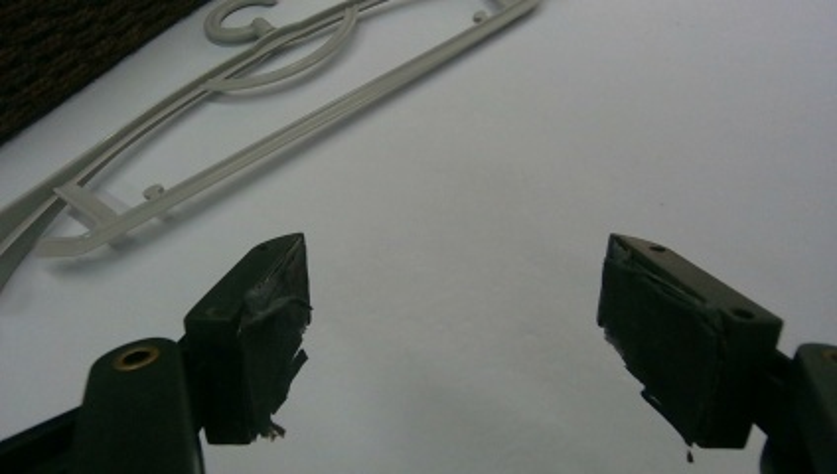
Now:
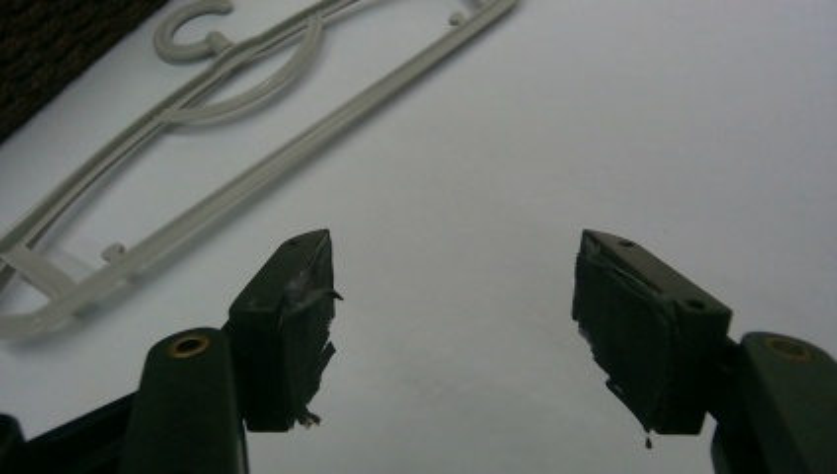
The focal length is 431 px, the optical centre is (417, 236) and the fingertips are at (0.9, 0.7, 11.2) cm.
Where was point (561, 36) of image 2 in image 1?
[577, 36]
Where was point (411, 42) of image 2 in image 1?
[436, 35]
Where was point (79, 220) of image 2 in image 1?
[126, 167]
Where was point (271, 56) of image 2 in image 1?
[308, 42]
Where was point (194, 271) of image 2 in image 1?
[221, 217]
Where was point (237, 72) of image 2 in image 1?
[276, 54]
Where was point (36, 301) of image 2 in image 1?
[79, 229]
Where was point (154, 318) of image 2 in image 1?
[182, 254]
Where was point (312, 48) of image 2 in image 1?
[345, 37]
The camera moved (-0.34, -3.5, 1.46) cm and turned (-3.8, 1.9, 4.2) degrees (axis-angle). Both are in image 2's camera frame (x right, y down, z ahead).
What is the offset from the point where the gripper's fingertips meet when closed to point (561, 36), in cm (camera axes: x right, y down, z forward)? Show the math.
Same point in image 1: (577, 36)
Lens distortion: small
Corrected for the turn = (577, 36) rotated by (3.8, -1.9, -4.2) degrees = (550, -8)
Parallax in y = -8 - 36 = -44 px
Pixels from centre = -8 - 236 = -244 px
Depth = (focal length * move down - pixels from centre * move ahead) / parallax = (431 * (-3.5) - (-244) * 1.46) / (-44) = (-1508.5 - (-356.24)) / (-44) = -1152.26 / (-44) = 26.2 cm
Right of the camera = (x - centre x) * depth / focal length = (561 - 417) * 26.2 / 431 = 8.8 cm
Down from the camera = (y - centre y) * depth / focal length = (36 - 236) * 26.2 / 431 = -12.2 cm
From the fingertips = (right, down, depth) - fingertips = (8.8, -12.2, 26.2) - (0.9, 0.7, 11.2) = (7.9, -12.9, 15.0) cm
Is that point where the fingertips would close? no
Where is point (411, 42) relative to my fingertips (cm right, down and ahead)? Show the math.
Same point in image 1: (436, 35)
Lens distortion: small
Corrected for the turn = (436, 35) rotated by (3.8, -1.9, -4.2) degrees = (406, -1)
Parallax in y = -1 - 42 = -43 px
Pixels from centre = -1 - 236 = -237 px
Depth = (focal length * move down - pixels from centre * move ahead) / parallax = (431 * (-3.5) - (-237) * 1.46) / (-43) = (-1508.5 - (-346.02)) / (-43) = -1162.48 / (-43) = 27.0 cm
Right of the camera = (x - centre x) * depth / focal length = (411 - 417) * 27.0 / 431 = -0.4 cm
Down from the camera = (y - centre y) * depth / focal length = (42 - 236) * 27.0 / 431 = -12.2 cm
From the fingertips = (right, down, depth) - fingertips = (-0.4, -12.2, 27.0) - (0.9, 0.7, 11.2) = (-1.3, -12.9, 15.8) cm
Is that point where the fingertips would close? no
